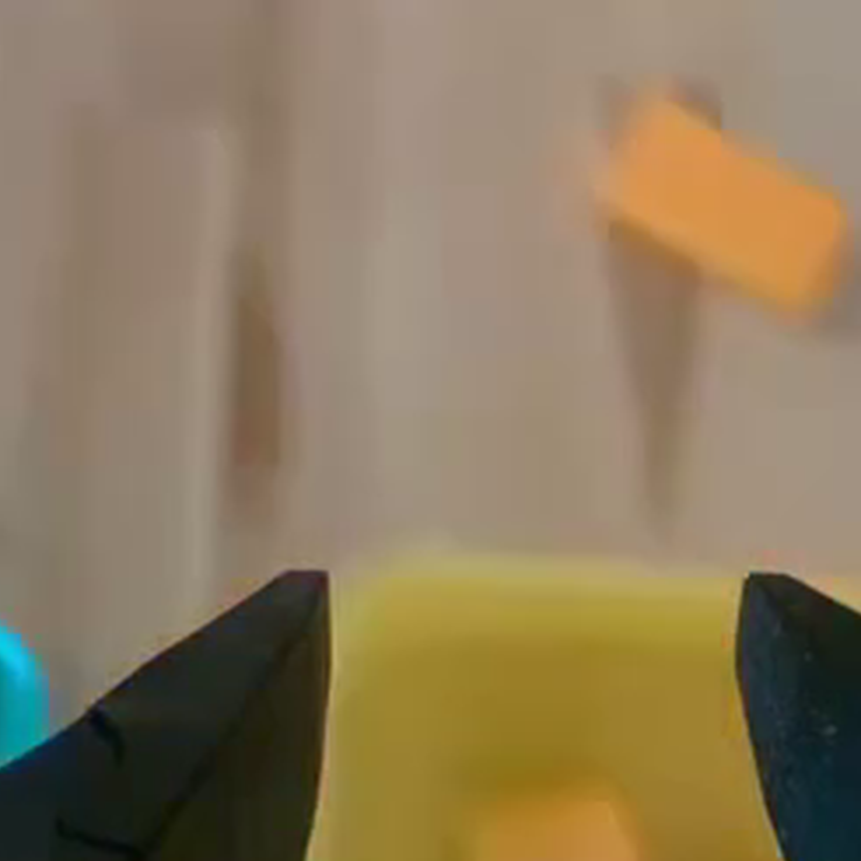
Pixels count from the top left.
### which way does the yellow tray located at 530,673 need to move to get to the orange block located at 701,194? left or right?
Right

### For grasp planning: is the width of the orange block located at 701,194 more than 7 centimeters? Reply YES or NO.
NO

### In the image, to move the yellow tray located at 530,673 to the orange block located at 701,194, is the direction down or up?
Up

